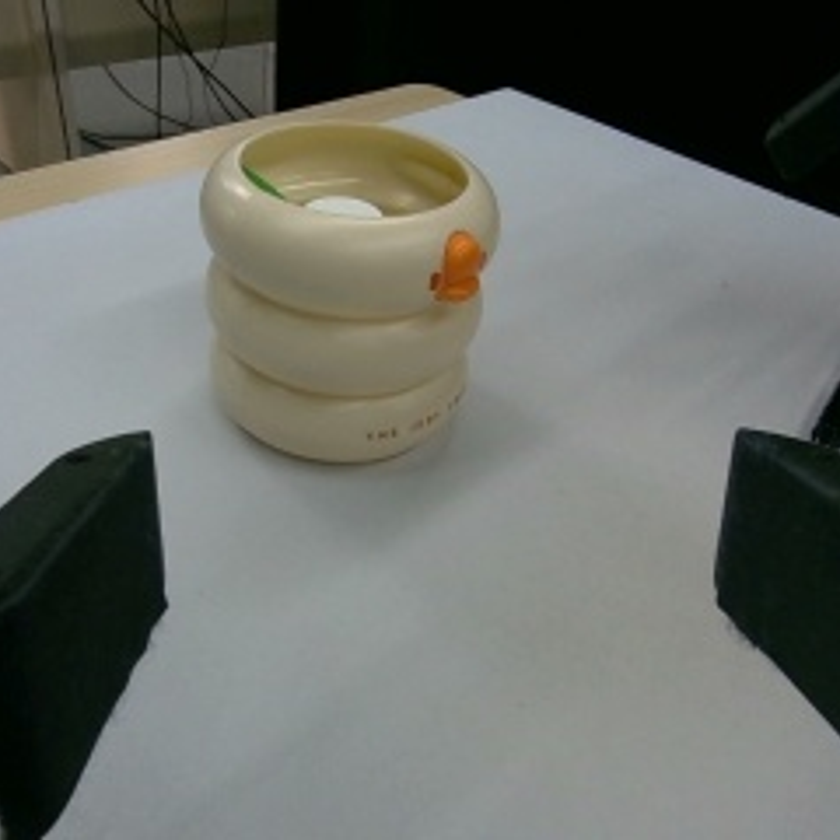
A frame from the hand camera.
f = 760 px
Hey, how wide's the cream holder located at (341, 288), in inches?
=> Just about 3.6in.
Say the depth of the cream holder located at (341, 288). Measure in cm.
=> Maybe 23.0cm.
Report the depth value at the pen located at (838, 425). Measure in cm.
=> About 32.2cm.
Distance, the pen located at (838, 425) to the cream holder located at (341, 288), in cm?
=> Roughly 23.1cm in a straight line.
